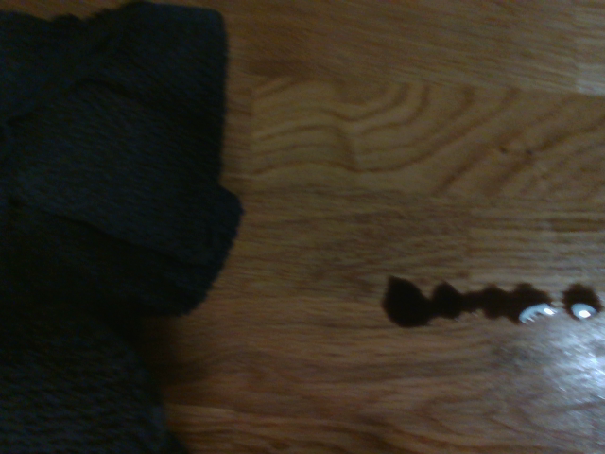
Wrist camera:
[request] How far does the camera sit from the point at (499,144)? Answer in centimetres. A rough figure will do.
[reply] 25
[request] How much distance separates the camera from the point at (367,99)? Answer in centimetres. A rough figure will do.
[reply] 26
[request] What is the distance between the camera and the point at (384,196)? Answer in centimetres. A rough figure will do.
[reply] 25
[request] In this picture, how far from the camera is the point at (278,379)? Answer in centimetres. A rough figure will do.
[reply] 24
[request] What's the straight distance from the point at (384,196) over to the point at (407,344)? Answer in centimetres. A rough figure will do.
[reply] 6
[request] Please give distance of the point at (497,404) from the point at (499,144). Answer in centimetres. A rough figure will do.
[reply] 11
